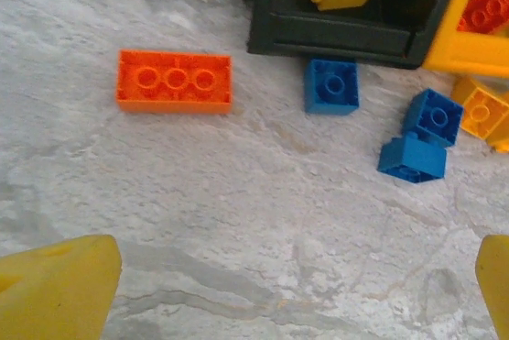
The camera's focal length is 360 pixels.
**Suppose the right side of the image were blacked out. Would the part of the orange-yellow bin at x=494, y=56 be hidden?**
yes

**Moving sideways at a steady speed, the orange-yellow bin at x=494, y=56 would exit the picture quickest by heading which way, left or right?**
right

